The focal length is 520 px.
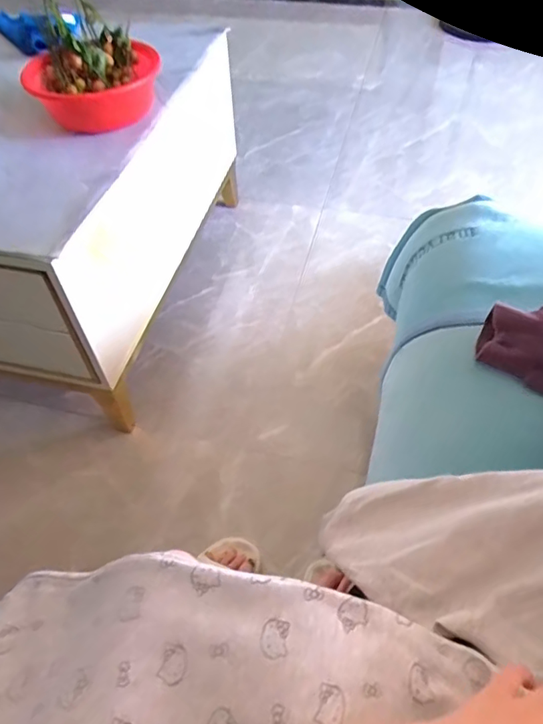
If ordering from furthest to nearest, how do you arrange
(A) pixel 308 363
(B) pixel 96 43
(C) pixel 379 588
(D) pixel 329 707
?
(A) pixel 308 363, (B) pixel 96 43, (C) pixel 379 588, (D) pixel 329 707

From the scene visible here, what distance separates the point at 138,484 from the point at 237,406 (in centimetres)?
27.5

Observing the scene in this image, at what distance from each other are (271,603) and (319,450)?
25.73 inches

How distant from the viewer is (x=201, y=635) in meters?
0.362

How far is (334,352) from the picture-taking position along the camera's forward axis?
3.819 ft

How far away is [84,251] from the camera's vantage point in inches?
29.62

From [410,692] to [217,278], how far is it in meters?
1.068

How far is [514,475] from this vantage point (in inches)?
17.72

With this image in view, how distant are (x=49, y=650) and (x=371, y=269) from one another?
1060 mm

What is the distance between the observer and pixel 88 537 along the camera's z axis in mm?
945

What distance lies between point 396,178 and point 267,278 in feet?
1.927

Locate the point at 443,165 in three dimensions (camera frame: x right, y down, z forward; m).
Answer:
(0.542, -0.621, 1.633)

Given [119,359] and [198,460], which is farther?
[198,460]

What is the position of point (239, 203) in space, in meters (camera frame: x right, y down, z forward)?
(-0.093, -0.457, 1.487)

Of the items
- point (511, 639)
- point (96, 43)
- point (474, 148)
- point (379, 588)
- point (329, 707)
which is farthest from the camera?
point (474, 148)

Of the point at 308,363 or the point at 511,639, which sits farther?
the point at 308,363

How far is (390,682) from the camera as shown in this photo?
0.355 m

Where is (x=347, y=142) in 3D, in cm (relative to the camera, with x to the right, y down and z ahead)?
(25.4, -73.4, 172.6)

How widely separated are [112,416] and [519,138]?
1.598m

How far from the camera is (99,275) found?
812 millimetres

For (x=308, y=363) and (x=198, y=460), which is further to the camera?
(x=308, y=363)

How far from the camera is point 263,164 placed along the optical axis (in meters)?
1.622

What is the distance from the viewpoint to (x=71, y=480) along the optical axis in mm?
1029
